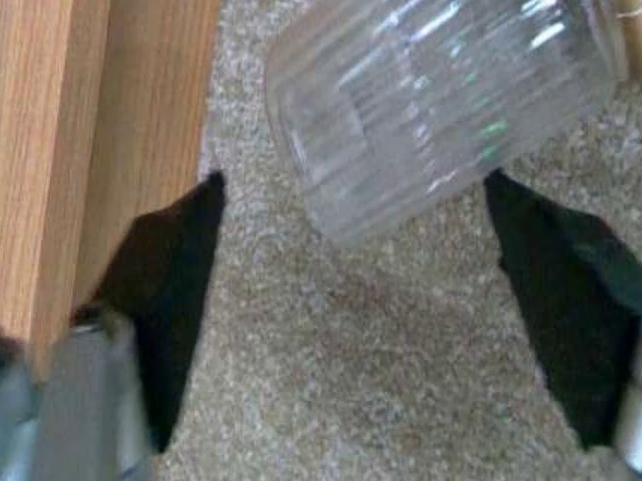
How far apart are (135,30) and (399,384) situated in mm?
133

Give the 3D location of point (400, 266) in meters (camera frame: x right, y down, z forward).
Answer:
(0.026, 0.006, 0.163)

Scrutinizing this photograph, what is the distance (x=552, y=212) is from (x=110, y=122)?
145 mm

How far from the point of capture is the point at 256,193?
19.6cm

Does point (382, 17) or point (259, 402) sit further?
point (259, 402)

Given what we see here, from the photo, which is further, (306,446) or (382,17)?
(306,446)

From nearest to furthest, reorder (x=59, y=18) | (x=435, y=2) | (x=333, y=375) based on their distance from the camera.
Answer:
(x=435, y=2) → (x=59, y=18) → (x=333, y=375)

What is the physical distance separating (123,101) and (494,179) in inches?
5.10

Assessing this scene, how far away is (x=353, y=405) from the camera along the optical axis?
0.559 feet

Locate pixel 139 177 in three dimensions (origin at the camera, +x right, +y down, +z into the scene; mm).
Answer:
(-71, -19, 188)

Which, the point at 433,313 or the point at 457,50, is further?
the point at 433,313

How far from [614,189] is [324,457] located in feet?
0.370

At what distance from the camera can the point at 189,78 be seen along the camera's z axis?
0.202 meters

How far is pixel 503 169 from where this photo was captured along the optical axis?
0.472 ft

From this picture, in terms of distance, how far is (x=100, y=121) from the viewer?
168mm

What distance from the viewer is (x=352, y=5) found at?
0.122 metres

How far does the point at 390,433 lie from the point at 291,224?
0.219 ft

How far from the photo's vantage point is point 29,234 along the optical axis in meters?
0.154

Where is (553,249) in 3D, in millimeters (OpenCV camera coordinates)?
(46, 1, 98)

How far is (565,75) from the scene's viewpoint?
4.22 inches

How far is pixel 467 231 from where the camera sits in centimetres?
15.1

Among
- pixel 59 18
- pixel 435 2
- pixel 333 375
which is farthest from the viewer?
pixel 333 375

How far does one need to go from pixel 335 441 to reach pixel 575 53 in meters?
0.119
